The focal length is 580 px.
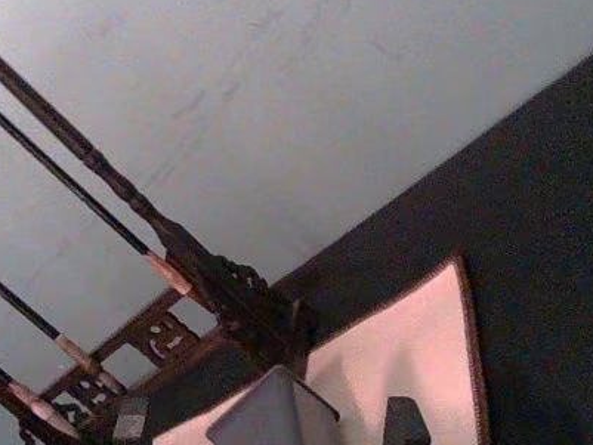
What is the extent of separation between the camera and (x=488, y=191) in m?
0.41

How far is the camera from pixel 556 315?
0.28 m

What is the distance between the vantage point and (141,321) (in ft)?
1.39

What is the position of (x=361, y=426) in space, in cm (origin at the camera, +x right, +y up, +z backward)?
(3.5, -11.0, -31.6)

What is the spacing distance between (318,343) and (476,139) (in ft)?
0.68

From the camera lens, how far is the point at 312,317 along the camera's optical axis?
1.486ft

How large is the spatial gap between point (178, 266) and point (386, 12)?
0.811ft

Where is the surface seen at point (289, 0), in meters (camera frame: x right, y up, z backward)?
(-0.007, 0.172, -0.455)

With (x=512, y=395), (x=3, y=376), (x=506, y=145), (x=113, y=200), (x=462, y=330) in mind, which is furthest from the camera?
(x=113, y=200)

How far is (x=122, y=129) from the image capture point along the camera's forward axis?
53.1 centimetres

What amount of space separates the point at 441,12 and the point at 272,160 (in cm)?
18.2

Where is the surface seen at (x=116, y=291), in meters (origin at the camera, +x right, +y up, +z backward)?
(-0.202, -0.078, -0.634)

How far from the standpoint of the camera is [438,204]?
1.470 ft

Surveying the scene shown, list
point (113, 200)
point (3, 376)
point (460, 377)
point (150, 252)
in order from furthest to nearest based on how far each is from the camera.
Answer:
point (113, 200)
point (3, 376)
point (150, 252)
point (460, 377)

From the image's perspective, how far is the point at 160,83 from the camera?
0.50 metres

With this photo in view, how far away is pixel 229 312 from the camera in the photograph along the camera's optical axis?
1.276 feet

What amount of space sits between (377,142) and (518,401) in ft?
0.94

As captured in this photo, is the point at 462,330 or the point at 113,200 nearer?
the point at 462,330

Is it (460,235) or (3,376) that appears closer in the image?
(460,235)

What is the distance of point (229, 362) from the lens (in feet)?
1.69

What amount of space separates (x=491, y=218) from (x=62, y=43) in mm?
381

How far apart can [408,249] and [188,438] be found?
0.767 feet

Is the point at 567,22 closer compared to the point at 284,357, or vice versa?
the point at 284,357
